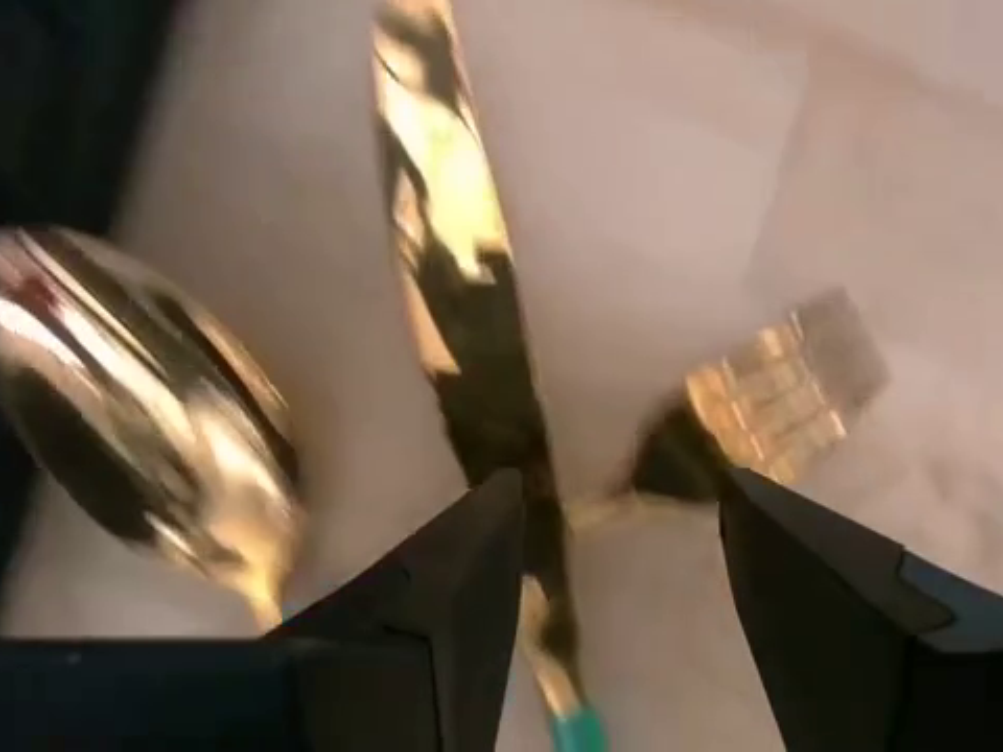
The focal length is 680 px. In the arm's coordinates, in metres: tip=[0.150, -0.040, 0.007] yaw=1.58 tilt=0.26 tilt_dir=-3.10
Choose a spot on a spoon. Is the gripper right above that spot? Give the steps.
Spoon: pixel (134, 393)
Where the gripper would land: (607, 466)
Error right in the image ≈ -0.078 m
Error up in the image ≈ 0.018 m
Image right, in the arm's axes = (cos(yaw), sin(yaw)) = (cos(1.58), sin(1.58)) = (-0.009, 1.000)
Image up, in the arm's axes = (-sin(yaw), cos(yaw)) = (-1.000, -0.009)
Move = error right × image right + error up × image up = -0.078 × (-0.009, 1.000) + 0.018 × (-1.000, -0.009) = (-0.017, -0.078) m
Goal = tip + move = (0.150, -0.040) + (-0.017, -0.078) = (0.133, -0.118) m
Length of the move = √((-0.017)² + (-0.078)²) = 0.080 m
Lined up (within 0.02 m)? 0.080 ≥ 0.02, so no
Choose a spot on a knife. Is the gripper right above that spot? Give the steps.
Knife: pixel (450, 232)
Where the gripper would land: (607, 466)
Error right in the image ≈ -0.030 m
Error up in the image ≈ 0.045 m
Image right, in the arm's axes = (cos(yaw), sin(yaw)) = (cos(1.58), sin(1.58)) = (-0.009, 1.000)
Image up, in the arm's axes = (-sin(yaw), cos(yaw)) = (-1.000, -0.009)
Move = error right × image right + error up × image up = -0.030 × (-0.009, 1.000) + 0.045 × (-1.000, -0.009) = (-0.045, -0.030) m
Goal = tip + move = (0.150, -0.040) + (-0.045, -0.030) = (0.105, -0.070) m
Length of the move = √((-0.045)² + (-0.030)²) = 0.054 m
Lined up (within 0.02 m)? 0.054 ≥ 0.02, so no
